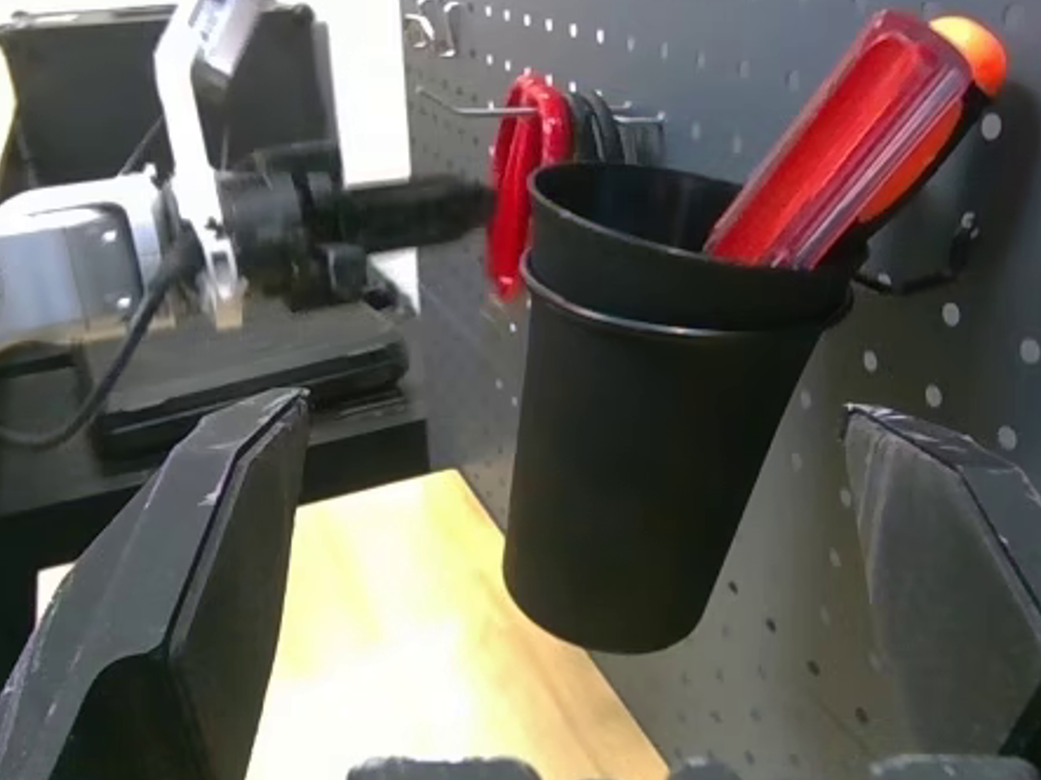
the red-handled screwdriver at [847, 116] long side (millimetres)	68
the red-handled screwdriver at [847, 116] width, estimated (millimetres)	28
